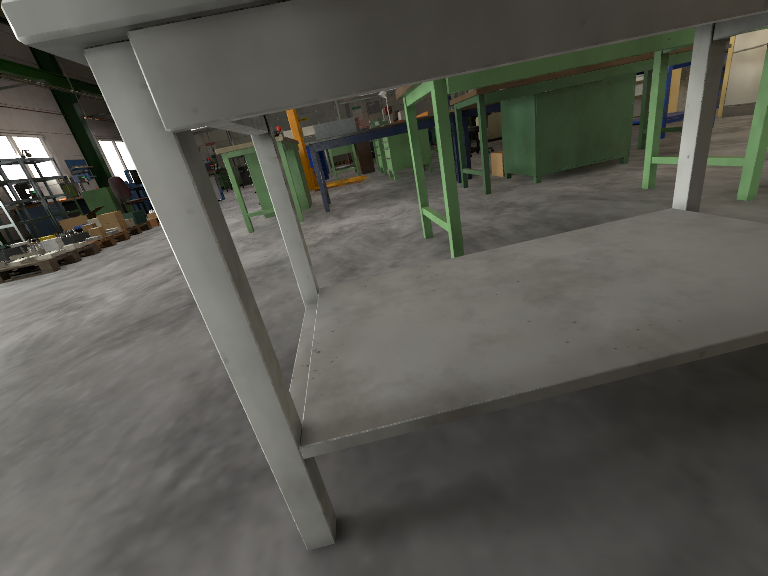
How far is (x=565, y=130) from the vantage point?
297.6cm

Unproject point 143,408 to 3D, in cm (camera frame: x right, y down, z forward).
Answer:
(-74.4, 37.3, 106.5)

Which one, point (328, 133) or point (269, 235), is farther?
point (328, 133)

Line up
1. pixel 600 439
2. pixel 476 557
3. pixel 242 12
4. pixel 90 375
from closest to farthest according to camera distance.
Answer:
pixel 242 12 < pixel 476 557 < pixel 600 439 < pixel 90 375

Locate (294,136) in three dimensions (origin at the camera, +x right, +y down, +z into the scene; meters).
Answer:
(-1.558, -2.637, 5.987)

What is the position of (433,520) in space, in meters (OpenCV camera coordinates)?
(0.085, 0.399, 0.590)

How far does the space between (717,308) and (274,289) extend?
171.1 cm

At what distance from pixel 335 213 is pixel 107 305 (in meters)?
2.20

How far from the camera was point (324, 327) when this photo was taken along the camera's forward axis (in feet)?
2.73

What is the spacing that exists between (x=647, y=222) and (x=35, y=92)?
603.87 inches

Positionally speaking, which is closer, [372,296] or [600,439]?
[600,439]

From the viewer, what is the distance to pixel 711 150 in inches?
116.96

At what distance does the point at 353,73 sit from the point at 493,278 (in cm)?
68.5

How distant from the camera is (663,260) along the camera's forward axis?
81.2cm

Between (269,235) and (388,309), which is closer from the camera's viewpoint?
(388,309)

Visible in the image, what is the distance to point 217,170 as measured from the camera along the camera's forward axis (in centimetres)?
1338.3

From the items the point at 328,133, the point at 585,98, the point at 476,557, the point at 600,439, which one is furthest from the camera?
the point at 328,133

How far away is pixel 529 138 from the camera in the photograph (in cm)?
305.3

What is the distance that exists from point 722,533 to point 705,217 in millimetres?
882

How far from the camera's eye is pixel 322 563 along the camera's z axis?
1.844ft

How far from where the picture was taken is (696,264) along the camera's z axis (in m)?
0.77

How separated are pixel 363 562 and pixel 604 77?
3.66 metres

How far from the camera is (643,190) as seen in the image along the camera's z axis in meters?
2.23
